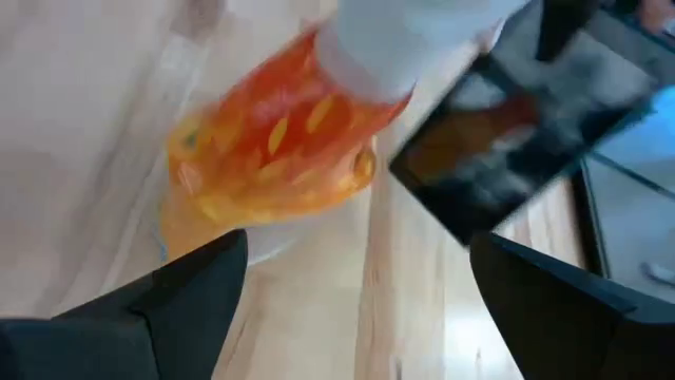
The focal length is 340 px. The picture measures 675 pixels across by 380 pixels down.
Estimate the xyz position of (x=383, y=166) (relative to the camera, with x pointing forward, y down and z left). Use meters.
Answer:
(0.361, -0.025, -0.050)

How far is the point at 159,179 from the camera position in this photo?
10.29 inches

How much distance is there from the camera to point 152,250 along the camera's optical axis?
244 millimetres

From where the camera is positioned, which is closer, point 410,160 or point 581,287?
point 581,287

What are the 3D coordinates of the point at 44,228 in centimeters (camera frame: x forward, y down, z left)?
(22.1, 2.5, 18.9)

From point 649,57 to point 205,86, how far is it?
1.053 feet

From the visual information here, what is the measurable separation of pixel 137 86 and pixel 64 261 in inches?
5.66

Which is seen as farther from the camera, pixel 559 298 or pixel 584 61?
pixel 584 61

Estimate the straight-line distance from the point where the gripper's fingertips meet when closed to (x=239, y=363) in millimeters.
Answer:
188

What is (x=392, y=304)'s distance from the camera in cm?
31.2

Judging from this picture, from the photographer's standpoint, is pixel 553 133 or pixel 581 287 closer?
pixel 581 287

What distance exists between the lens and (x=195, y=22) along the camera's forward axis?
0.322m

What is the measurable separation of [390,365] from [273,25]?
1.144 feet

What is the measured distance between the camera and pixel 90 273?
223 millimetres

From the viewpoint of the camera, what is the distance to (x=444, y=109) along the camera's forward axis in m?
0.277

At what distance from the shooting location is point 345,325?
286 millimetres

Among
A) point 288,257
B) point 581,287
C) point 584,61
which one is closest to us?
point 581,287

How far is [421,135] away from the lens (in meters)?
0.295

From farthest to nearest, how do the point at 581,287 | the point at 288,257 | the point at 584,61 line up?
the point at 288,257, the point at 584,61, the point at 581,287

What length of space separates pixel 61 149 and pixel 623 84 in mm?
378

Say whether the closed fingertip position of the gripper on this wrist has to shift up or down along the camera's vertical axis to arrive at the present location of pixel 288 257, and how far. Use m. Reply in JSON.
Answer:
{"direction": "down", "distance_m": 0.037}

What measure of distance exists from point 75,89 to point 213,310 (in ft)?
0.865

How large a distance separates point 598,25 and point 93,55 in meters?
0.364

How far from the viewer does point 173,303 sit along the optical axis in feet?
0.216

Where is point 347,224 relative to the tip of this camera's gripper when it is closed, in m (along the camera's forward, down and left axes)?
(0.210, 0.013, 0.000)

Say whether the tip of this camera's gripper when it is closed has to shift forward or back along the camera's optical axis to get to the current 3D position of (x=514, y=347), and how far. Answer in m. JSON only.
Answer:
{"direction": "back", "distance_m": 0.023}

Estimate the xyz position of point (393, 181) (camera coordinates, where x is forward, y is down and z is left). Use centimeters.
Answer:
(36.0, -1.0, -6.1)
